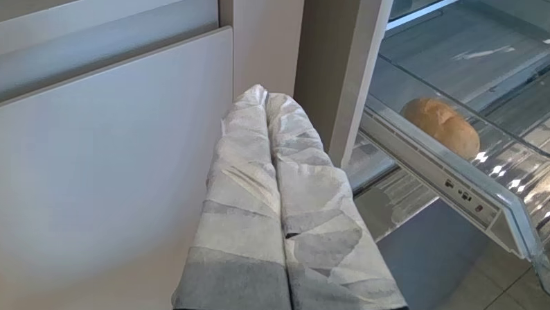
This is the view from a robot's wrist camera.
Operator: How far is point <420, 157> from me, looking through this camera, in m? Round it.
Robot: 0.51 m
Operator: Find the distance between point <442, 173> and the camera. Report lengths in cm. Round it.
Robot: 50 cm
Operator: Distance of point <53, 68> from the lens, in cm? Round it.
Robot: 26 cm
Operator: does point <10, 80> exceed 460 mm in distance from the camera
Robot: no
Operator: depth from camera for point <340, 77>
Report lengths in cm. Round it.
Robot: 43 cm
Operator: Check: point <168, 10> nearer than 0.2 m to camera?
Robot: no
